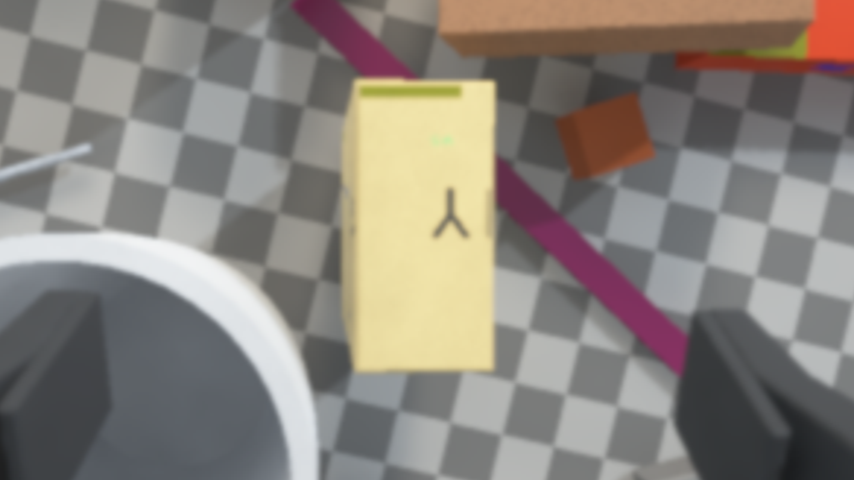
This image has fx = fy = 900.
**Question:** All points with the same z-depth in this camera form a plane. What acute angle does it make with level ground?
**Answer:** 7 deg

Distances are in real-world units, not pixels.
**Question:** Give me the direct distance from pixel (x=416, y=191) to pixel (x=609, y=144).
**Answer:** 125 mm

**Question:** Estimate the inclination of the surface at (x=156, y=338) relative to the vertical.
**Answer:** 90 deg

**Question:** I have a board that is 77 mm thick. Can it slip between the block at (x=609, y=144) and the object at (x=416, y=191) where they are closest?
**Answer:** no

